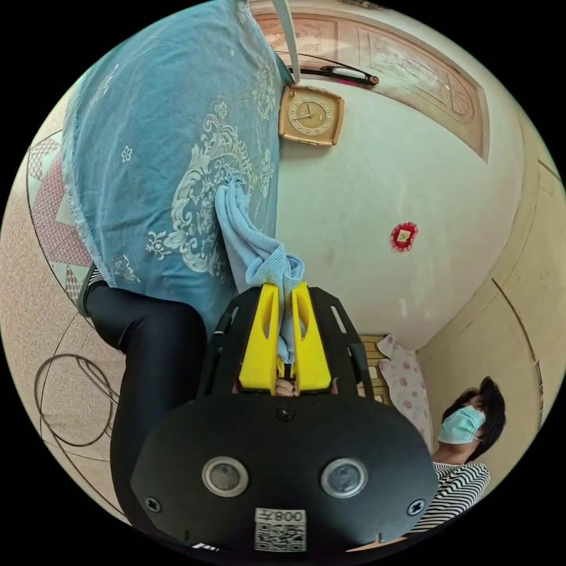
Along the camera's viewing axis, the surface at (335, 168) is 1.1 meters out.
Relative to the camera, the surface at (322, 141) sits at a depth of 0.9 meters.
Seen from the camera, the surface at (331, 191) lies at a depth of 1.3 meters.
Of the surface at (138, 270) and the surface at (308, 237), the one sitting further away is the surface at (308, 237).
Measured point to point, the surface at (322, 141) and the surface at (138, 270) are 1.4 meters apart.
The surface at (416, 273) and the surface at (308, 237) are 1.5 meters apart.
